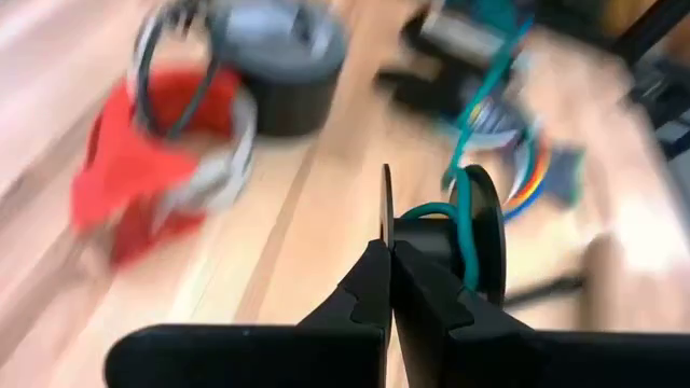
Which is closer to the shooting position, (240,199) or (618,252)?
(240,199)

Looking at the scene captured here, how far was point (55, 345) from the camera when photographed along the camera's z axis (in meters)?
0.187

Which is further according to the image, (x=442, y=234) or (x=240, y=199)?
(x=240, y=199)

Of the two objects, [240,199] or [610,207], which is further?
[610,207]

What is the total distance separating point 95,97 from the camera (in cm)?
27.5

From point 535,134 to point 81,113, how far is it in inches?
16.17

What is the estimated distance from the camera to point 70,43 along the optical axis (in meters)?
0.298

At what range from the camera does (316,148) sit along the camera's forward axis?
30.6cm

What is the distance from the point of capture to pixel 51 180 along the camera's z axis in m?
0.232

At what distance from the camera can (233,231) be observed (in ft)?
0.811

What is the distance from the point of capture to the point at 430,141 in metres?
0.348

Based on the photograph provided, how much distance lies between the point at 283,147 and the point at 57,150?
0.524ft

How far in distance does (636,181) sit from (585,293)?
0.212 metres

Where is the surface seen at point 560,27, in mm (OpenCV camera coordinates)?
(333, -268, 543)

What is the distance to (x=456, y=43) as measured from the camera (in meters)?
0.455

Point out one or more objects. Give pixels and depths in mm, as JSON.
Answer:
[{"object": "black round puck", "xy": [480, 233], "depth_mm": 118}]

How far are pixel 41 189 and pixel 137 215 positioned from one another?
96 mm

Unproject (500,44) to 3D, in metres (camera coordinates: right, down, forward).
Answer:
(0.214, -0.215, 0.487)
